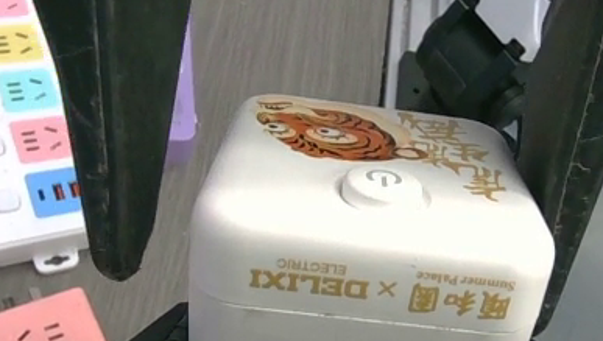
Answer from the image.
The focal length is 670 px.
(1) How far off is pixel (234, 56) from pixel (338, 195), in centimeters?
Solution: 51.0
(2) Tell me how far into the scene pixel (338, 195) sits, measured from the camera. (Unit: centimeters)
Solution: 10.4
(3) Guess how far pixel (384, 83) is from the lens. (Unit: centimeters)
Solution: 63.9
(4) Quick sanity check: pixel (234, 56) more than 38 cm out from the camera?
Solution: Yes
